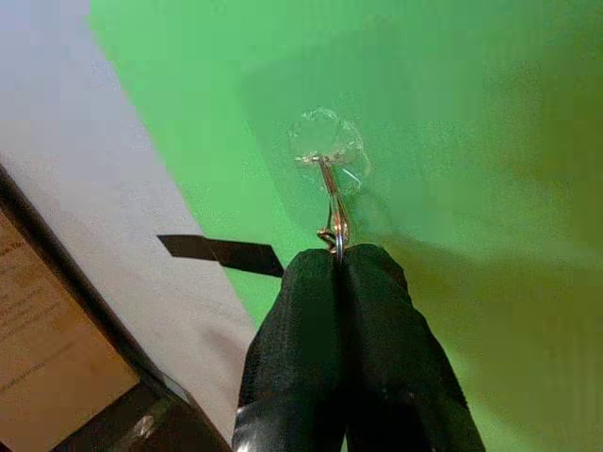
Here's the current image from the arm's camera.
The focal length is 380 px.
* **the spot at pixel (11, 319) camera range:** 19.0 inches
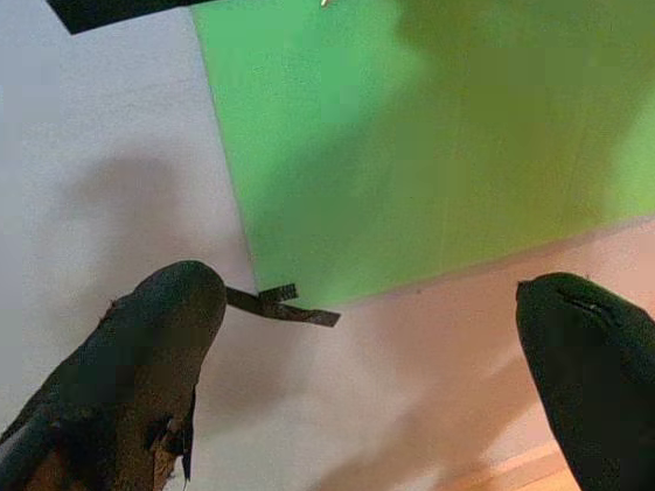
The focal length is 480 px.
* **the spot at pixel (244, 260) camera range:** 14.3 inches
